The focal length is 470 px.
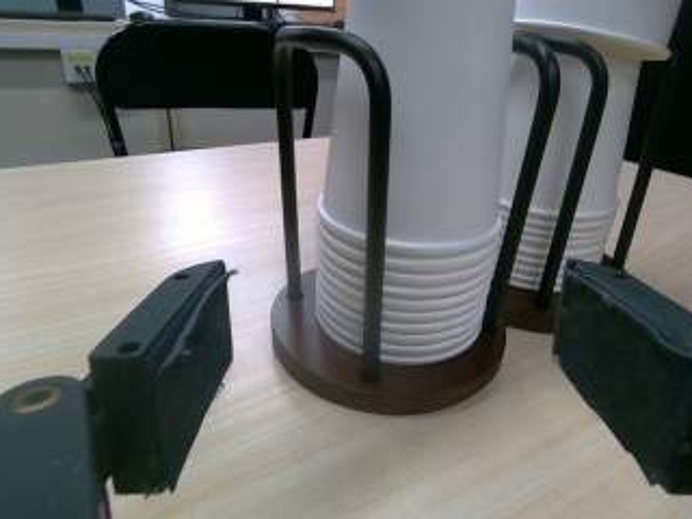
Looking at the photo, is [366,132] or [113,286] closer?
[366,132]

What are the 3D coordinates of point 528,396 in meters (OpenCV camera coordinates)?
(0.075, 0.056, 0.192)

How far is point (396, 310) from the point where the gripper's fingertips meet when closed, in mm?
65

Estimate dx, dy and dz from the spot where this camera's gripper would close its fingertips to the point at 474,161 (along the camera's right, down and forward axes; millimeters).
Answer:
(34, -41, 47)

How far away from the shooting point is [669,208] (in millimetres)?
399

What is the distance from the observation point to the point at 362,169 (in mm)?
164

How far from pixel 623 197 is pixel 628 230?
0.20 m

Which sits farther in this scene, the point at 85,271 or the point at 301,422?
the point at 85,271

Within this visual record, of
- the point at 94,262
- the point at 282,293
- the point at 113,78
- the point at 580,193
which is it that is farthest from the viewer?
the point at 113,78

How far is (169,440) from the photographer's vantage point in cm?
7.0

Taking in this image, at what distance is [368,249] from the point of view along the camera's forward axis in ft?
0.51

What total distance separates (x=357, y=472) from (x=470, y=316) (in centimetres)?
7.5

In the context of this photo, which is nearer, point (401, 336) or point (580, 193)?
point (401, 336)

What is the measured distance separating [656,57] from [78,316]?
0.963 ft

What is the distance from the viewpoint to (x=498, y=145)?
16.9 centimetres

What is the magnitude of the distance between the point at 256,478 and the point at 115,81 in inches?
37.53

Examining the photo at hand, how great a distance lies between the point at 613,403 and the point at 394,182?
0.10 meters

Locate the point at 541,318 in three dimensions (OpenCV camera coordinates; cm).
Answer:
(9.5, 2.9, 22.8)

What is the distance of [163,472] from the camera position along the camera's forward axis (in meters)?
0.07

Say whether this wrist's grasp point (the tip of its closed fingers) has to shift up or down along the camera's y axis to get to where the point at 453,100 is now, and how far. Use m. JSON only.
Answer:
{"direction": "up", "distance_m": 0.058}

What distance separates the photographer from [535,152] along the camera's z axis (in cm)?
17.2

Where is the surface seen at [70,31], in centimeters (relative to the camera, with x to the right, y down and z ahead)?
(-71.2, -59.0, 120.5)

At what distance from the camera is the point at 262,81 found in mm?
983

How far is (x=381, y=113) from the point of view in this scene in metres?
0.14

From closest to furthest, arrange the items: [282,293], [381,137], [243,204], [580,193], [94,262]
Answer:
[381,137], [580,193], [282,293], [94,262], [243,204]

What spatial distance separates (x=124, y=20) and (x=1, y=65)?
1.233ft

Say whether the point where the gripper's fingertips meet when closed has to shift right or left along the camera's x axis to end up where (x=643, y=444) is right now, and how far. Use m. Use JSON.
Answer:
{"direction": "right", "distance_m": 0.038}
